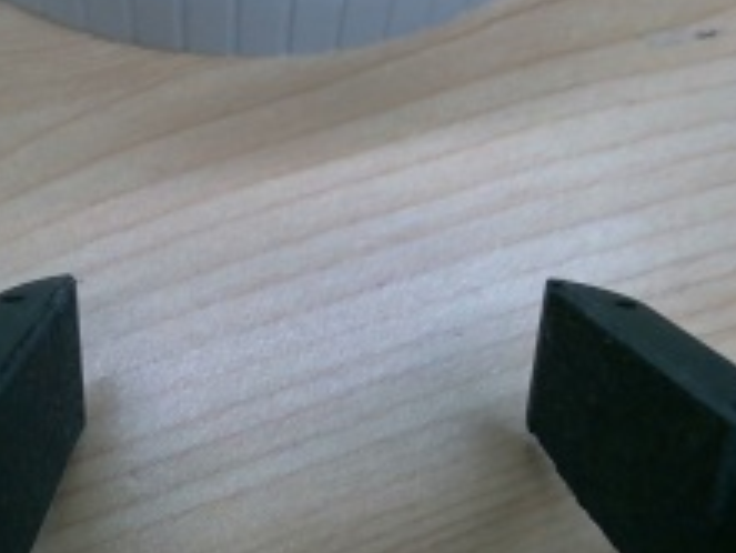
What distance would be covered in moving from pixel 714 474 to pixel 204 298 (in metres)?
0.073

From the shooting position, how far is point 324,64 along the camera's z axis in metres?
0.144

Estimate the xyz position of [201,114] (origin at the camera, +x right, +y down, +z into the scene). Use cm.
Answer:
(-3.1, -3.0, 13.3)

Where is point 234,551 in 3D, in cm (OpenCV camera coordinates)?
(-1.8, 3.8, 9.7)

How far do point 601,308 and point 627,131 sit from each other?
71 mm

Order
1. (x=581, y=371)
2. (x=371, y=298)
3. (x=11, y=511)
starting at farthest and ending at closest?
(x=371, y=298), (x=581, y=371), (x=11, y=511)

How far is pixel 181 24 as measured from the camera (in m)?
0.135

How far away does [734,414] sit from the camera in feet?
0.227

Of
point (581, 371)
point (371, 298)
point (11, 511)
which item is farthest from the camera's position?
point (371, 298)

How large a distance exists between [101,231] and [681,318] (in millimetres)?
97

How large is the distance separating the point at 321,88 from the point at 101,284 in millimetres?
58

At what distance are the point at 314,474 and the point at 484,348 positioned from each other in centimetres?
3.5

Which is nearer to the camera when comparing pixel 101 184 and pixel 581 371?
pixel 581 371

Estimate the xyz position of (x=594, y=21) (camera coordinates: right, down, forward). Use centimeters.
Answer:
(4.6, -5.4, 16.3)

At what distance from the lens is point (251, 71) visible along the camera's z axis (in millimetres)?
140

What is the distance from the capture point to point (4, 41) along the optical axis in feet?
0.437

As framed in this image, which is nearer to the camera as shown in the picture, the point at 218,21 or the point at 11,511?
the point at 11,511

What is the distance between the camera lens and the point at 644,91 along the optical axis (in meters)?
0.155

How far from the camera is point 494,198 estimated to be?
13.5 cm

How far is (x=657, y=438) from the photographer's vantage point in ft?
0.251

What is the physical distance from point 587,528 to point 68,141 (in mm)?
105

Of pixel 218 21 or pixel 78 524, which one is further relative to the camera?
pixel 218 21

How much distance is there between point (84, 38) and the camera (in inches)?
5.40
